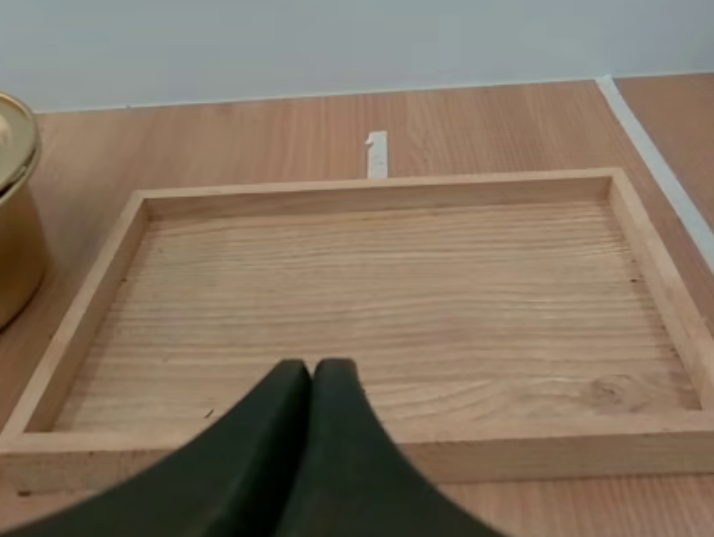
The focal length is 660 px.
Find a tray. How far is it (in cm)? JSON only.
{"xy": [513, 314], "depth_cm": 28.6}
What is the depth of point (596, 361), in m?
0.26
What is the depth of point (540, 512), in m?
0.22
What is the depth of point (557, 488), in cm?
22.8
